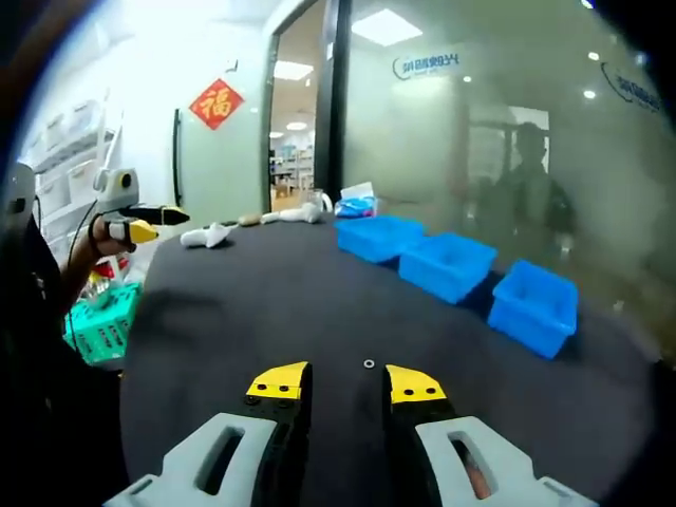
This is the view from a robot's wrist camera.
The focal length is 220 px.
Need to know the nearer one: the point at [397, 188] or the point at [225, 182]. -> The point at [397, 188]
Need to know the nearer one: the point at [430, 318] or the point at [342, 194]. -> The point at [430, 318]
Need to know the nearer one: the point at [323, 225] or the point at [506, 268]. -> The point at [506, 268]
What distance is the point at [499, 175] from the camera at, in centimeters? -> About 41.1 cm
